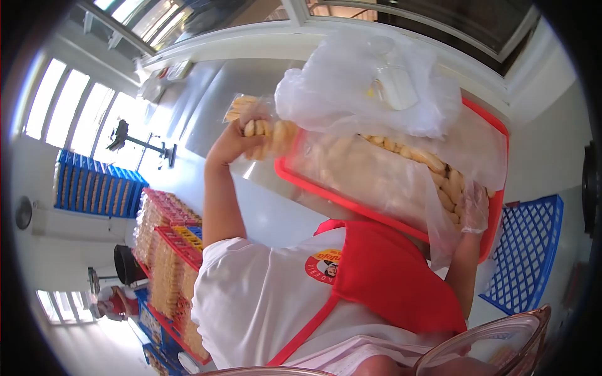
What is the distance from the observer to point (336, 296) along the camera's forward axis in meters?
0.180

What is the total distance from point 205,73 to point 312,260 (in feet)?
5.343

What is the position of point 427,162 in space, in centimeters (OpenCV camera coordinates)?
(29.2, -6.5, 39.0)

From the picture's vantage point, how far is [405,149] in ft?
1.404

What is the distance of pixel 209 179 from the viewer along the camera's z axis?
324mm

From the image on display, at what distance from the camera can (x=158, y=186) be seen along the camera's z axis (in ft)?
6.051

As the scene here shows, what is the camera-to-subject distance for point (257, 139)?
31.8 cm

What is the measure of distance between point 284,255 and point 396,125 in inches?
15.84

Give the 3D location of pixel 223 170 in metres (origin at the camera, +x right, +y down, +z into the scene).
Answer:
(-0.150, -0.036, 0.331)

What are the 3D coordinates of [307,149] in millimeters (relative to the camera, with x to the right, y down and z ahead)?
(6, -100, 465)

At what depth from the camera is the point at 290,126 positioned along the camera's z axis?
32.9 centimetres

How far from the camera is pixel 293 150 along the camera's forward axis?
47.2cm

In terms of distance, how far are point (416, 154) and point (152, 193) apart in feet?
6.241

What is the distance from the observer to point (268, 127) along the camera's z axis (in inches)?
12.91

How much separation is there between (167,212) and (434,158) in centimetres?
165.5

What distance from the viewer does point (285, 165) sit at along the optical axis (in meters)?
0.480
